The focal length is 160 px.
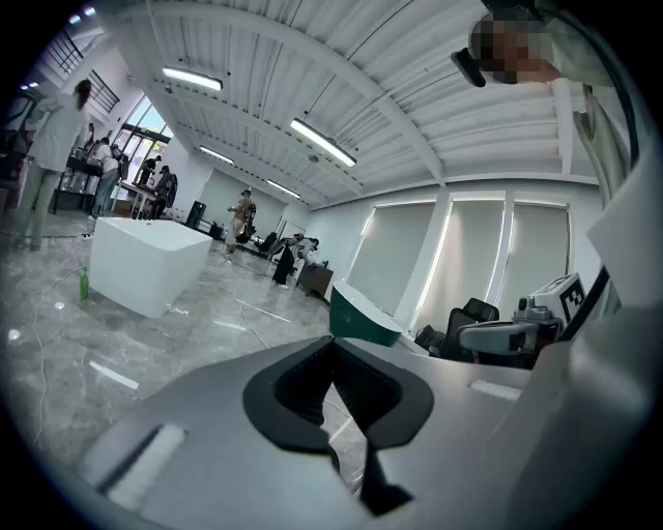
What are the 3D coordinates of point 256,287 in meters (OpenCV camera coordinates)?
(-1.336, 0.458, 2.642)

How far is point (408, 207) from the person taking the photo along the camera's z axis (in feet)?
8.96

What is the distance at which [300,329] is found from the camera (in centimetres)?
185.8

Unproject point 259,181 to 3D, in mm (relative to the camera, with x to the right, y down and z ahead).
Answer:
(-2367, -2691, 4616)

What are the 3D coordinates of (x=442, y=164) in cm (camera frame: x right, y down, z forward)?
(168.6, -147.4, 181.1)

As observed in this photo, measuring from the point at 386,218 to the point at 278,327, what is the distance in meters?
2.85

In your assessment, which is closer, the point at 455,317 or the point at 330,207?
the point at 455,317

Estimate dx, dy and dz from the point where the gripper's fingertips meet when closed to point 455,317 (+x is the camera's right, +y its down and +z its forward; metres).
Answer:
(1.135, 0.455, 1.050)

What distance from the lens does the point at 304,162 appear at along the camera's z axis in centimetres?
343.4

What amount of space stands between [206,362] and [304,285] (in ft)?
10.20

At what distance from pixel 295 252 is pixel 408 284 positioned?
226.5 centimetres

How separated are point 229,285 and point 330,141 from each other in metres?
2.69

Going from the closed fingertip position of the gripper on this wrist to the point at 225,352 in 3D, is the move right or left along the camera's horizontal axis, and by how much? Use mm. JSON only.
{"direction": "left", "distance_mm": 794}

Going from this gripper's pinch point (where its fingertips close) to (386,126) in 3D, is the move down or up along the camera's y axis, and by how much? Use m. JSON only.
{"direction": "up", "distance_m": 1.922}

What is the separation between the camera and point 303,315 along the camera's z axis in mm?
2365

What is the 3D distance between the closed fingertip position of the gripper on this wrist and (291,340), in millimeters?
1691

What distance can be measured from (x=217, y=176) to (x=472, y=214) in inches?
260.90

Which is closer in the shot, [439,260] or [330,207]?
[439,260]

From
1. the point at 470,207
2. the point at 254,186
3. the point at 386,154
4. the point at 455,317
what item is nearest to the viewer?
the point at 455,317

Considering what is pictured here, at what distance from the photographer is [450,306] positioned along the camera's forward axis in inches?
66.07

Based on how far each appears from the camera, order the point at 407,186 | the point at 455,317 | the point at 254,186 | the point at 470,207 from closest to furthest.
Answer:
the point at 455,317, the point at 470,207, the point at 407,186, the point at 254,186

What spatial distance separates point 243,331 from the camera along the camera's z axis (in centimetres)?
129.9

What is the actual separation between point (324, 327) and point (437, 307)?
1.61 m

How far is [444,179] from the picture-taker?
1.86m

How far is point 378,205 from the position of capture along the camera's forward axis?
3359 millimetres

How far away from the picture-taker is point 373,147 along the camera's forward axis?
7.153ft
